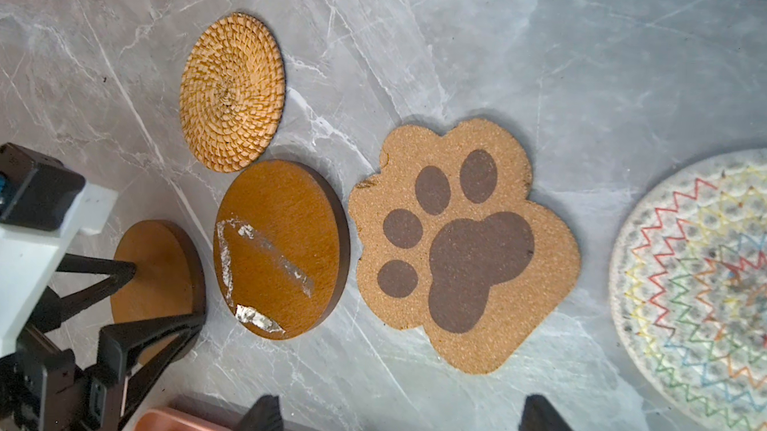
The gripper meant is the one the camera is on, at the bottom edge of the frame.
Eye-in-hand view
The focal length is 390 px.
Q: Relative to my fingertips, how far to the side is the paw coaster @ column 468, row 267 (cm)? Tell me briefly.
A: Looks like 3.3 cm to the right.
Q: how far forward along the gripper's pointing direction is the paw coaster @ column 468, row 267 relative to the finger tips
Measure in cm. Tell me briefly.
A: Roughly 9.8 cm ahead of the tips.
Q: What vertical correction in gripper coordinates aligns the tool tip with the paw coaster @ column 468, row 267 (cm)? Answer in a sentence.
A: You'd move 3.2 cm down.
